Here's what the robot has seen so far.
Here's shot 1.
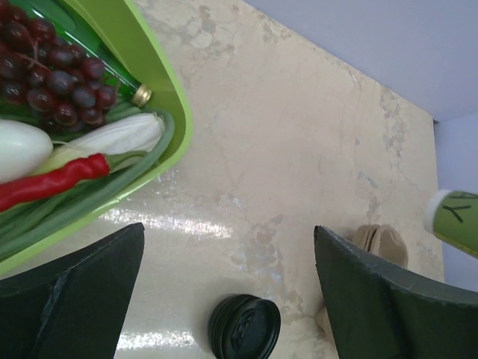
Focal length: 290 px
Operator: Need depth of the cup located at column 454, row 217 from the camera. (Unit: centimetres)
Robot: 34.1 centimetres
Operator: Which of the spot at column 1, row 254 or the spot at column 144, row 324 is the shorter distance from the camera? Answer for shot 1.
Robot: the spot at column 1, row 254
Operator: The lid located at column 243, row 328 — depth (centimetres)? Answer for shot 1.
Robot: 37.0 centimetres
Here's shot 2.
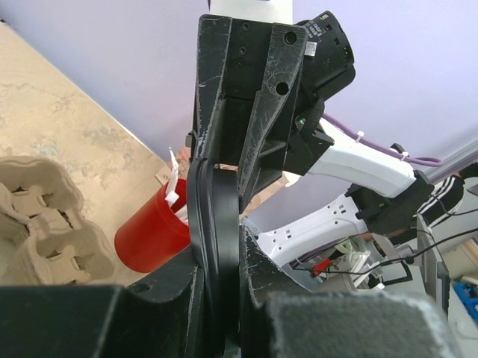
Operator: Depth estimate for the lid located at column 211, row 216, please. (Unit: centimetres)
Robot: 10.1 centimetres
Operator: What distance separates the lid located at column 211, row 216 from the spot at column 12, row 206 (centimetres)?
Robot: 40.5 centimetres
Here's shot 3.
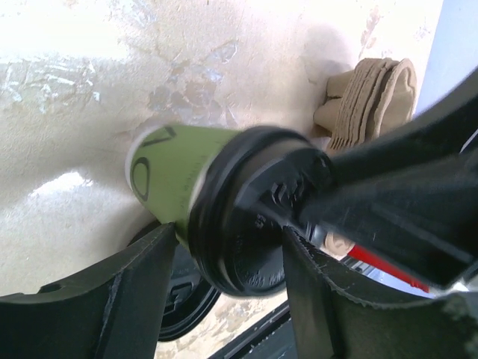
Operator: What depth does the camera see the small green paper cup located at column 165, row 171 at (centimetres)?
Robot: 15.7 centimetres
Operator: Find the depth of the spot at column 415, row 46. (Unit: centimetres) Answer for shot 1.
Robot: 58.7 centimetres
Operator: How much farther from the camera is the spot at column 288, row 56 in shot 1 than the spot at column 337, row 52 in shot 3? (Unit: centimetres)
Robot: 20.0 centimetres
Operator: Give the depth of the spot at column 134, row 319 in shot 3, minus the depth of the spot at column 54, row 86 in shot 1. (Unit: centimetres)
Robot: -15.1 centimetres
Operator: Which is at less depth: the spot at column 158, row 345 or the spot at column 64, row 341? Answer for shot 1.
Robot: the spot at column 64, row 341
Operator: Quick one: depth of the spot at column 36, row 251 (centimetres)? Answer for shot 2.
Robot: 33.5 centimetres
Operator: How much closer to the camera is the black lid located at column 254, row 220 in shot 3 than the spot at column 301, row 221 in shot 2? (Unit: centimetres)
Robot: 40.8 centimetres
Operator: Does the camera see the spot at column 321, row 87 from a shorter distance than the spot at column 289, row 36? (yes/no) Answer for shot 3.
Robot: no
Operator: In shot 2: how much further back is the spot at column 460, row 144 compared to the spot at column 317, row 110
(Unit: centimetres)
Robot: 43.8 centimetres
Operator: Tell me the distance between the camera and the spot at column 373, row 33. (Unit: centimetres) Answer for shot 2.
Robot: 63.9 centimetres
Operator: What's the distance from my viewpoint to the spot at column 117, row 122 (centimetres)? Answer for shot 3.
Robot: 18.9 centimetres
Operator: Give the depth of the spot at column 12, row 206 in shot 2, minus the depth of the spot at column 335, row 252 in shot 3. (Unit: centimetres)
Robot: 6.0 centimetres
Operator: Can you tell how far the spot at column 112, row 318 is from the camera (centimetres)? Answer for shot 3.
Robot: 7.3 centimetres
